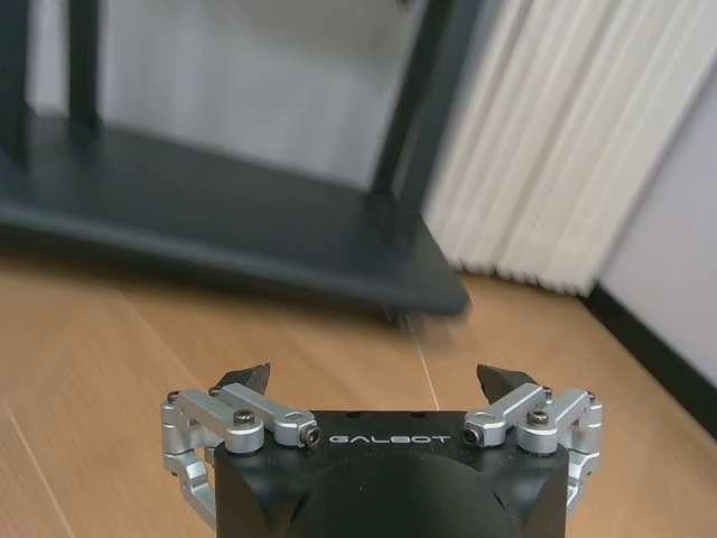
Query: In terms of distance to the camera, which is greater: the spot at <101, 518> or the spot at <266, 306>?
Result: The spot at <266, 306>.
Query: the depth at the spot at <520, 215>, in cm? Round it. Say it as you would aloud.
Result: Seventy-nine centimetres.
Query: In this picture, how far from the camera is the spot at <646, 421>, in cm? Round it. Say it as you would aloud.
Result: Fifty-eight centimetres.
Query: From where this photo was taken, how far away is the spot at <540, 31>, in cm? Round it. Say it as you would aloud.
Result: Sixty-seven centimetres.
Query: The spot at <80, 483> and the spot at <417, 241>: how much farther off is the second one, in cm? Round it. Say it as you would aloud.
Result: Thirty-four centimetres.
Query: Any idea how far the spot at <520, 215> is from the spot at <266, 306>, in cm? Round it. Say it as you would aloud.
Result: Fifty centimetres.
